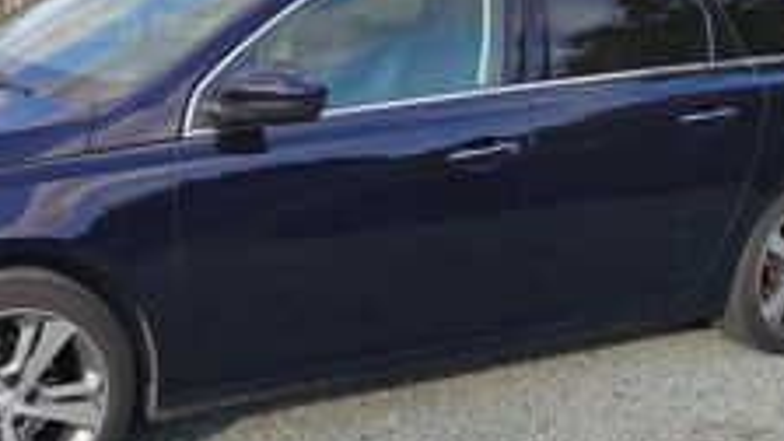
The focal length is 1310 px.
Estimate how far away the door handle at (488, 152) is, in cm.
356.5
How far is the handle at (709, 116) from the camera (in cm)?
400.3
